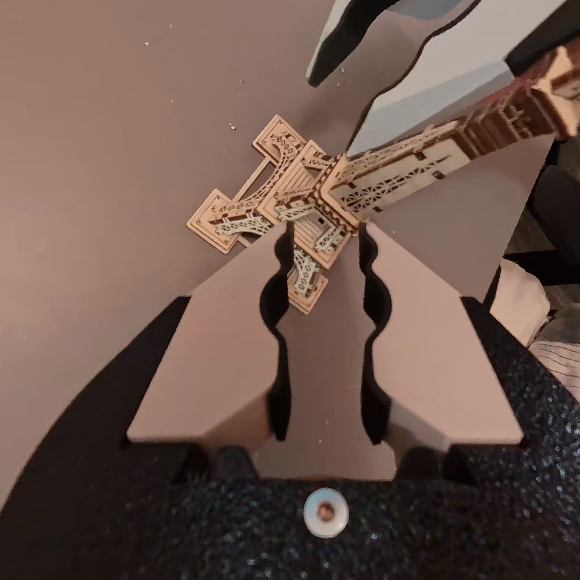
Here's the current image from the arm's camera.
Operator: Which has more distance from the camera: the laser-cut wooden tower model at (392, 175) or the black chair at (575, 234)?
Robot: the black chair
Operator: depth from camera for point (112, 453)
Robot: 6.7 centimeters
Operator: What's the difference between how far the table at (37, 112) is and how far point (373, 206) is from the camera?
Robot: 3.1 centimeters
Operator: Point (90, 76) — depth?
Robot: 17.3 centimeters
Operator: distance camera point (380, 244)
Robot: 11.5 centimeters
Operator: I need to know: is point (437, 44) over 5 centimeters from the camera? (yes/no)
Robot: yes
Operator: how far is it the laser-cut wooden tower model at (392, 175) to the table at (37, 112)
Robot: 15.7 centimeters
